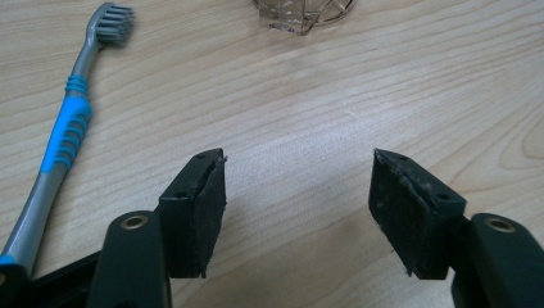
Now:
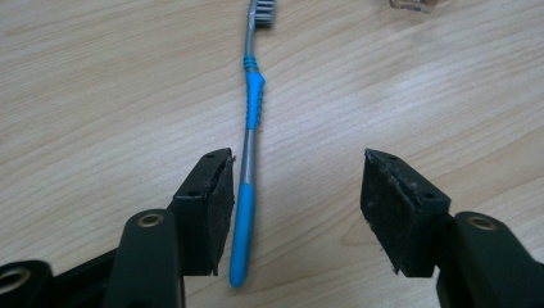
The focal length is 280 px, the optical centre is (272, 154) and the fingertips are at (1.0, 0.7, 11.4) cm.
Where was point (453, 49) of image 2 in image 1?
[335, 76]
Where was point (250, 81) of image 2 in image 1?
[64, 108]
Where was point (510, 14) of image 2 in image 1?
[396, 44]
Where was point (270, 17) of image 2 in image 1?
[115, 32]
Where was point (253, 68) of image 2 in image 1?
[76, 92]
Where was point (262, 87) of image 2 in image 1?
[86, 116]
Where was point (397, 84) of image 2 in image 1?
[265, 115]
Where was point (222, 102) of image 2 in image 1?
[32, 134]
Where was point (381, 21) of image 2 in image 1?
[257, 43]
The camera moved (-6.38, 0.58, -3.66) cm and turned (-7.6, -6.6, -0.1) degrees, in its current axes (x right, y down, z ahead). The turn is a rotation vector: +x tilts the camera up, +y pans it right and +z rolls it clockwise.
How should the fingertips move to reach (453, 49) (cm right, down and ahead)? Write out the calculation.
In image 1: (335, 76)
Lens distortion: small
Without the rotation = (335, 76) rotated by (7.6, 6.6, 0.1) degrees = (374, 31)
Disparity in x = 374 - 453 = -79 px
Pixels from centre = 374 - 272 = 102 px
Depth = (focal length * move right - pixels from centre * move ahead) / disparity = (280 * (-6.38) - 102 * (-3.66)) / (-79) = (-1786.4 - (-373.32)) / (-79) = -1413.08 / (-79) = 17.9 cm
Right of the camera ~ 11.7 cm
Down from the camera ~ -6.8 cm
Offset = (right, down, depth) - fingertips = (11.7, -6.8, 17.9) - (1.0, 0.7, 11.4) = (10.7, -7.5, 6.5) cm
Would the fingertips close on that exact spot? no
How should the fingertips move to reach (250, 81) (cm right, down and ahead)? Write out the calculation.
In image 1: (64, 108)
Lens distortion: small
Without the rotation = (64, 108) rotated by (7.6, 6.6, 0.1) degrees = (105, 73)
Disparity in x = 105 - 250 = -145 px
Pixels from centre = 105 - 272 = -167 px
Depth = (focal length * move right - pixels from centre * move ahead) / disparity = (280 * (-6.38) - (-167) * (-3.66)) / (-145) = (-1786.4 - 611.22) / (-145) = -2397.62 / (-145) = 16.5 cm
Right of the camera = (x - centre x) * depth / focal length = (250 - 272) * 16.5 / 280 = -1.3 cm
Down from the camera = (y - centre y) * depth / focal length = (81 - 154) * 16.5 / 280 = -4.3 cm
Offset = (right, down, depth) - fingertips = (-1.3, -4.3, 16.5) - (1.0, 0.7, 11.4) = (-2.3, -5.0, 5.1) cm
Would the fingertips close on that exact spot? no
